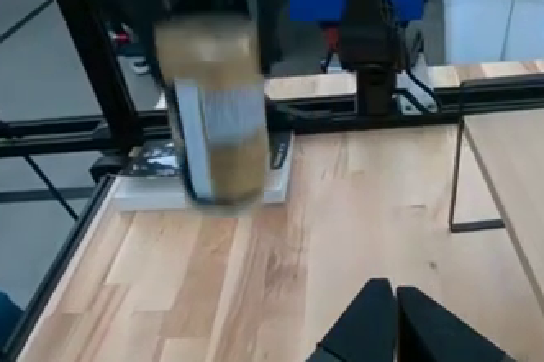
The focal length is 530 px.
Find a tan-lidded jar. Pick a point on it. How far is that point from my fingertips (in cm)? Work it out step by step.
Where the fingertips would meet: at (397, 308), depth ~ 10.9 cm
Tan-lidded jar: at (208, 41), depth ~ 28.6 cm
Forward = object depth - fingertip depth = 28.6 - 10.9 = 17.7 cm
Right of the fingertips ~ -8.4 cm
Down from the fingertips ~ -11.3 cm
Total distance = sqrt(forward**2 + right**2 + down**2) = sqrt(17.7**2 + (-8.4)**2 + (-11.3)**2) = 22.6 cm
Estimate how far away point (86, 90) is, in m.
2.596
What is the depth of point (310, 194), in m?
0.654
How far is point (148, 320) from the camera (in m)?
0.521
